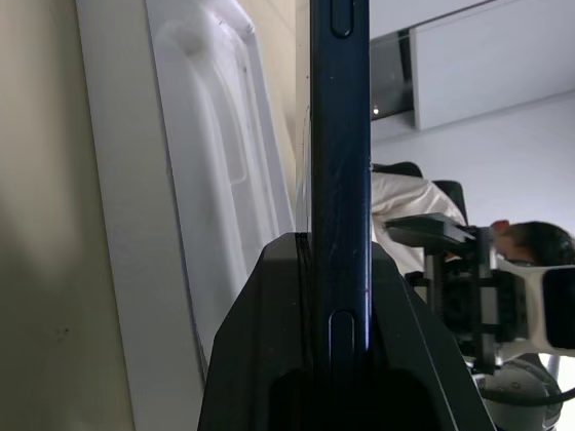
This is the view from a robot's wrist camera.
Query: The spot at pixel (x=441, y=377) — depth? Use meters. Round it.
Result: Depth: 0.06 meters.
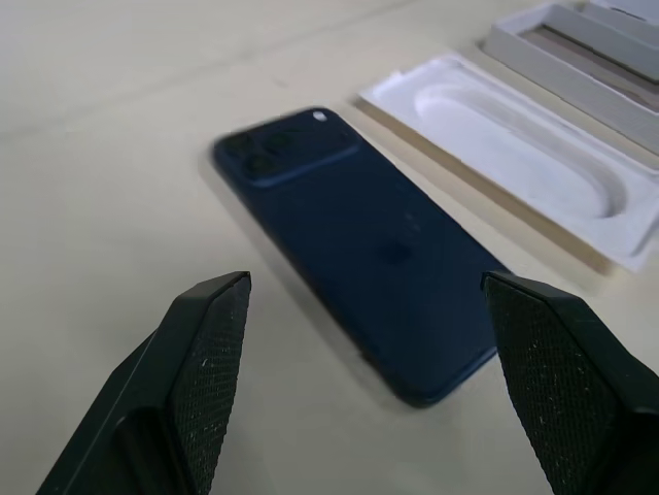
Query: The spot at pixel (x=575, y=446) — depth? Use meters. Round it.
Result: Depth: 0.07 meters.
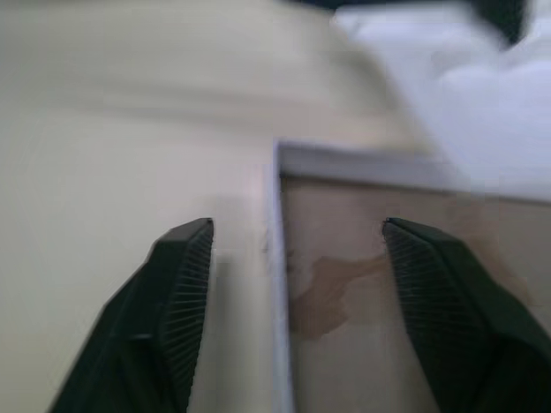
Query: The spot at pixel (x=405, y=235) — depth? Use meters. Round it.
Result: Depth: 0.09 meters.
